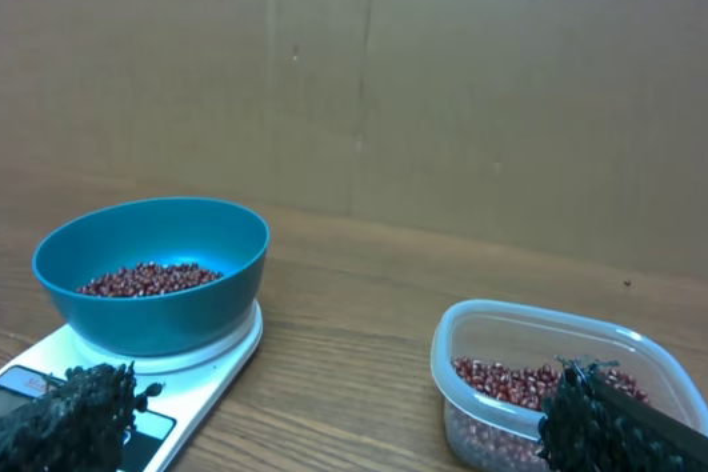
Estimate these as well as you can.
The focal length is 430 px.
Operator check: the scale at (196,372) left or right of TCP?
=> left
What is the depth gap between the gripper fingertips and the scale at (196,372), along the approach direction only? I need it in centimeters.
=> 17.3 centimeters
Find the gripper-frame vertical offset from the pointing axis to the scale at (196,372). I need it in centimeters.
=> down: 15.7 centimeters
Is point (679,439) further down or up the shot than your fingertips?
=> down
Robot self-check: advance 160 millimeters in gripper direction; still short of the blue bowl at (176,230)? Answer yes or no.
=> yes
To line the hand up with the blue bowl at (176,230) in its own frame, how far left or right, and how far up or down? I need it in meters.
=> left: 0.162 meters; down: 0.099 meters
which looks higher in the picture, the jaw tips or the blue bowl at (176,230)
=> the blue bowl at (176,230)
